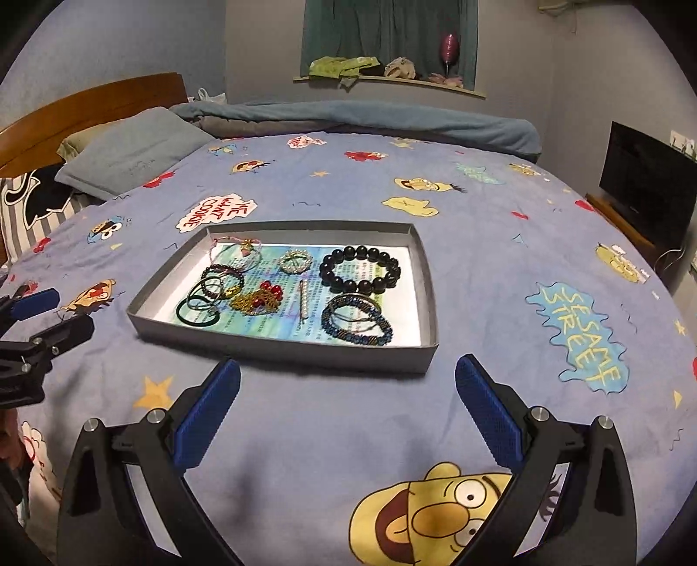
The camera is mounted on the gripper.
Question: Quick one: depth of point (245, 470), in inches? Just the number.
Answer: 5.7

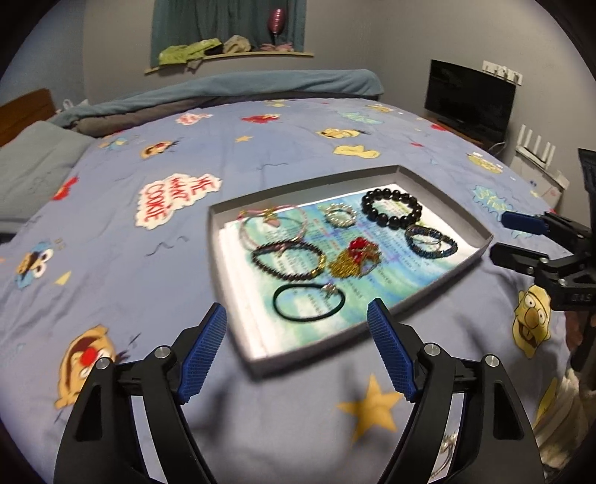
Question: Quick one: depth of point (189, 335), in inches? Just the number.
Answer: 3.3

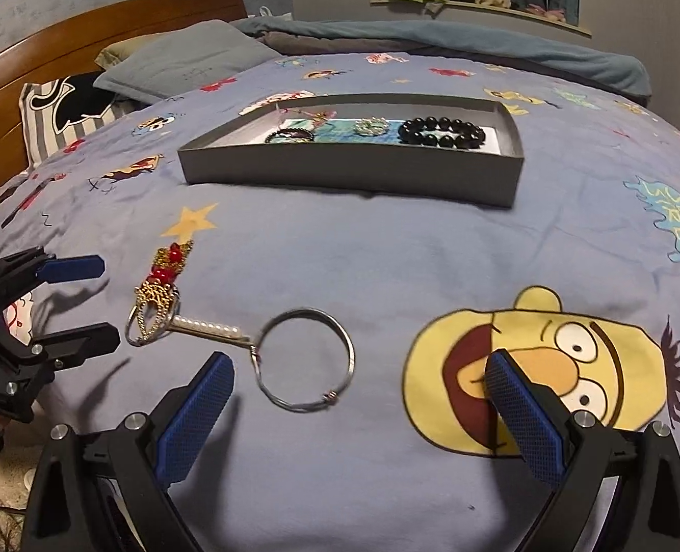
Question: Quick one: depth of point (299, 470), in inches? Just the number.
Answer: 4.0

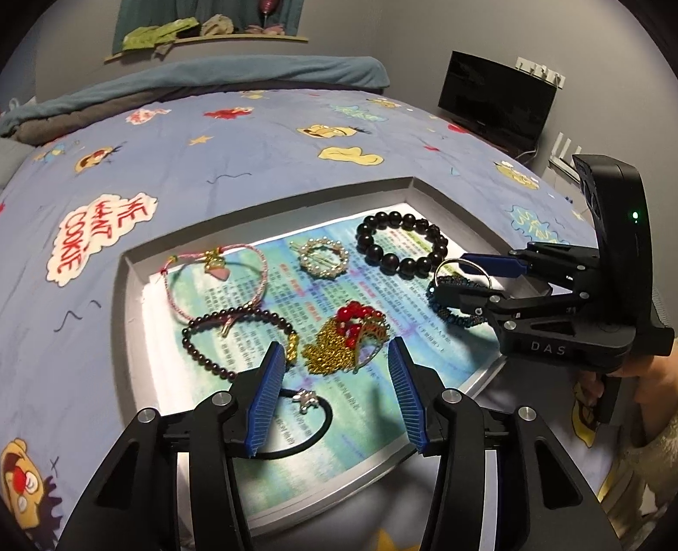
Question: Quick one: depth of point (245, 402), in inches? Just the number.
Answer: 3.0

